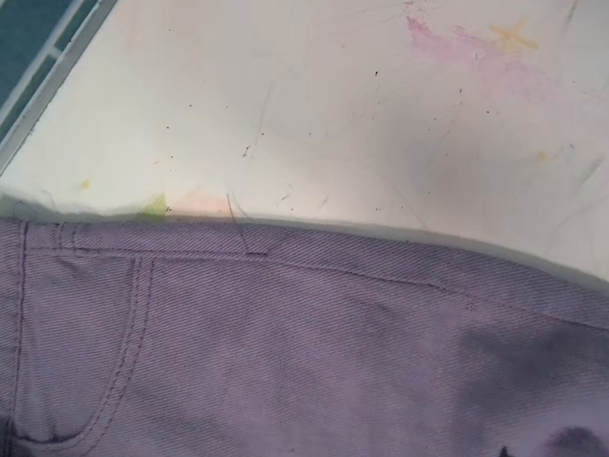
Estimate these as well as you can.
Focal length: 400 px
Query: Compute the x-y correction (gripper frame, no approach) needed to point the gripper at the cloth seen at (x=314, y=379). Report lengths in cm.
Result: left by 0.2 and down by 5.7
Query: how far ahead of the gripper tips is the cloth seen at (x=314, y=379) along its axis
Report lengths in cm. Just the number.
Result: 7.7
